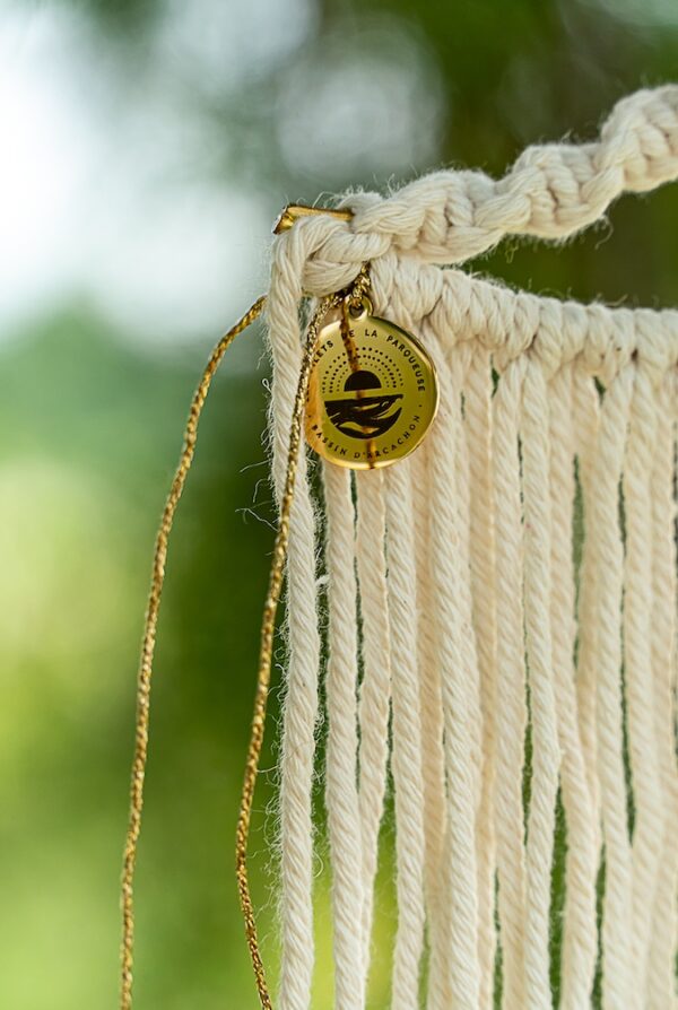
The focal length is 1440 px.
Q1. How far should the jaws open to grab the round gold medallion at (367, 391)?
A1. 15 mm.

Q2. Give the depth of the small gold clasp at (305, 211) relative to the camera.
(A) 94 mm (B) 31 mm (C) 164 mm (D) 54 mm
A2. (C)

